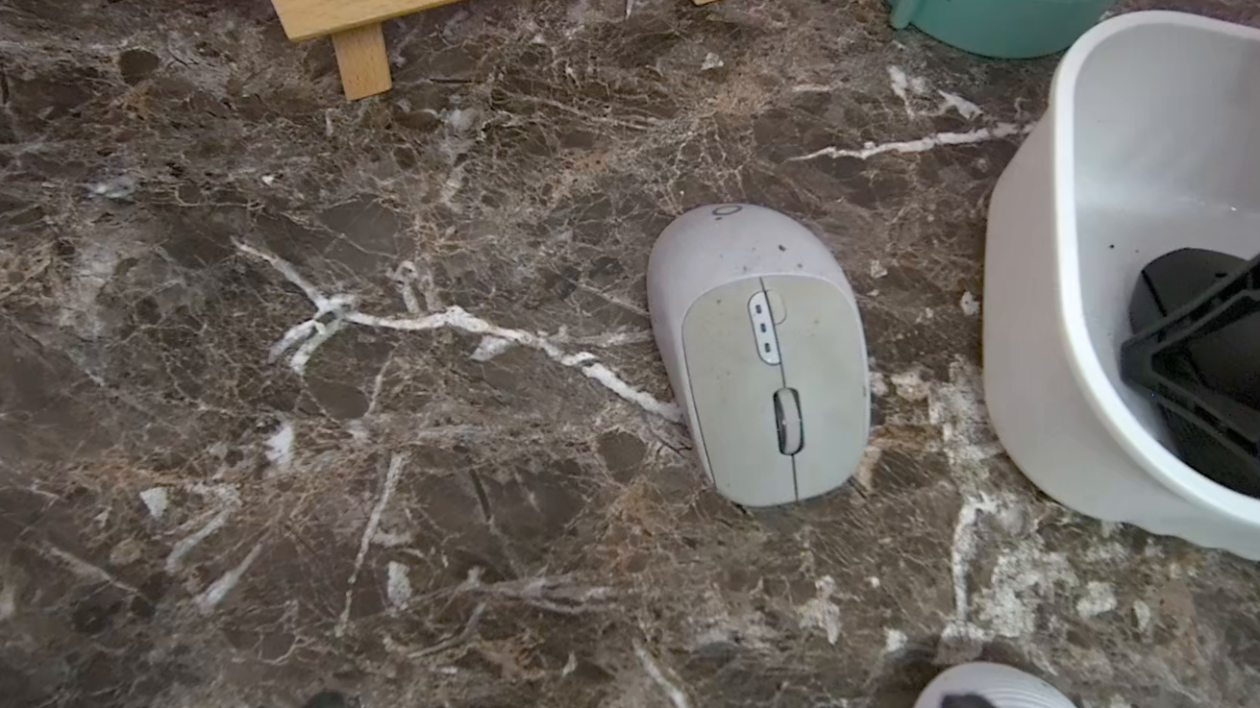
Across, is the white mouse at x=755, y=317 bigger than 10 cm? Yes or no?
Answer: no
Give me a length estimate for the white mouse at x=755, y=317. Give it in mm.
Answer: About 97 mm.
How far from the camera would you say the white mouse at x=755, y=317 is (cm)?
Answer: About 20.0 cm from the camera.
